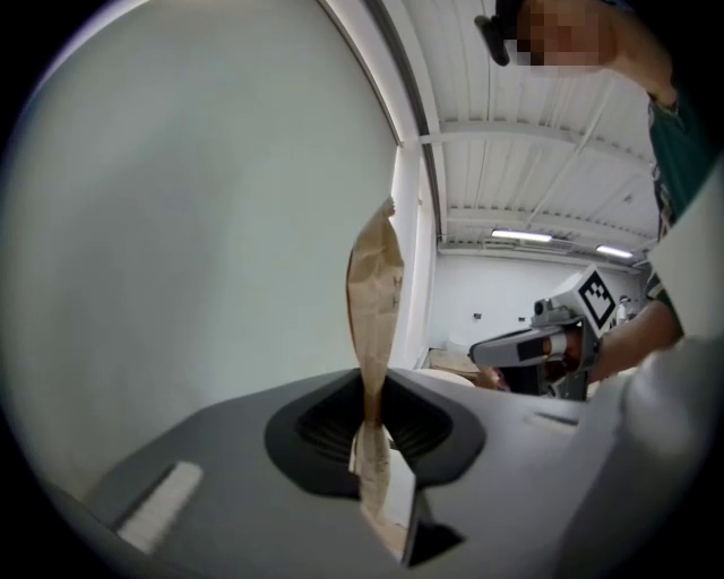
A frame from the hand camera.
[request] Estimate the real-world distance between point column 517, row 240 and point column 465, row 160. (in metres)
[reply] 2.71 metres
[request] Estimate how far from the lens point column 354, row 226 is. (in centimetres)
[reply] 79 centimetres
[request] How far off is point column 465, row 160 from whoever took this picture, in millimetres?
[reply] 1599 millimetres
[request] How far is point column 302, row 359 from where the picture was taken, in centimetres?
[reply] 52 centimetres
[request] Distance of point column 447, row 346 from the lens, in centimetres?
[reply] 370 centimetres
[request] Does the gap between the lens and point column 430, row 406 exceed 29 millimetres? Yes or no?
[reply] yes
